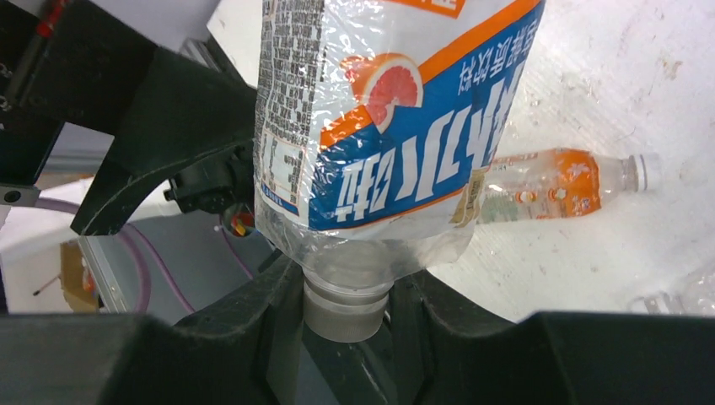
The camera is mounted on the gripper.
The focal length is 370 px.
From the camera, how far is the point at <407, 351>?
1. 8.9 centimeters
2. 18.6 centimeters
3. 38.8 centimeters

1

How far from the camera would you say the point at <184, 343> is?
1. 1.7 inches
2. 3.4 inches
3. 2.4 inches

1

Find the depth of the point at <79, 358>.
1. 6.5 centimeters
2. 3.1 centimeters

2

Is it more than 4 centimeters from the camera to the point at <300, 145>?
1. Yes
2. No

1

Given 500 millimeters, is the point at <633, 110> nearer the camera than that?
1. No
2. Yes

2

